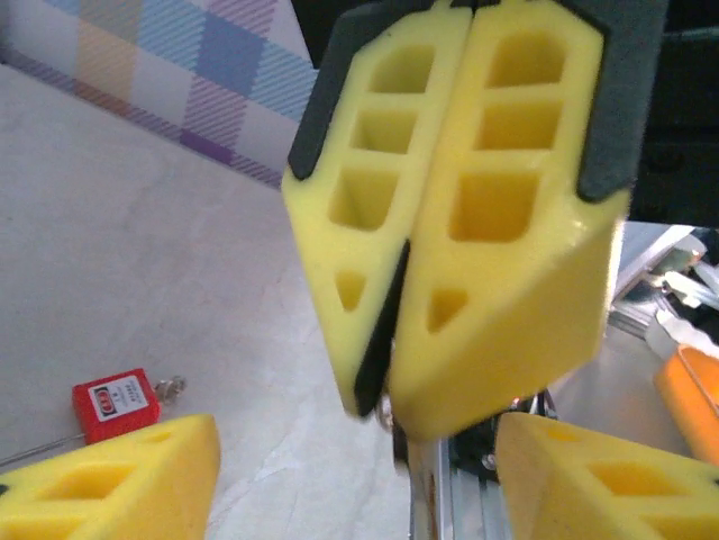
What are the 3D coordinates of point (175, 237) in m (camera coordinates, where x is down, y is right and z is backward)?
(-0.036, -0.191, -0.473)

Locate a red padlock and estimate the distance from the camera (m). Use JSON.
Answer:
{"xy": [115, 403], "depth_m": 0.292}

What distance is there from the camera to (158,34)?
2.059 feet

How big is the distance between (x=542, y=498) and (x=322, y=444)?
30.6 centimetres

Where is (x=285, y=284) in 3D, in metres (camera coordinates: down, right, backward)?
(0.014, -0.075, -0.490)

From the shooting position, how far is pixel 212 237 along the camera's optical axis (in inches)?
19.61

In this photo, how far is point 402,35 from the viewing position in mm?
74

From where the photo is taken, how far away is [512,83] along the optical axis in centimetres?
6.8

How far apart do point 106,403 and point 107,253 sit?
0.18 metres

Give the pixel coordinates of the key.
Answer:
[387, 407]

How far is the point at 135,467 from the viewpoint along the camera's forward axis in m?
0.07

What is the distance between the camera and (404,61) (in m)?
0.07

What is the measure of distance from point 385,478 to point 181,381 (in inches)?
7.07

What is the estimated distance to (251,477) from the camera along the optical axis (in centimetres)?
31.4

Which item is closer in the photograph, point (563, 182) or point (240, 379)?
point (563, 182)

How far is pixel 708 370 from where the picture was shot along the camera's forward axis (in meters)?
0.62

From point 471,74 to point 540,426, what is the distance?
0.205ft

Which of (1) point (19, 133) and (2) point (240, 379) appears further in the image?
(1) point (19, 133)

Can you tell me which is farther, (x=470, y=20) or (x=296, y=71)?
(x=296, y=71)
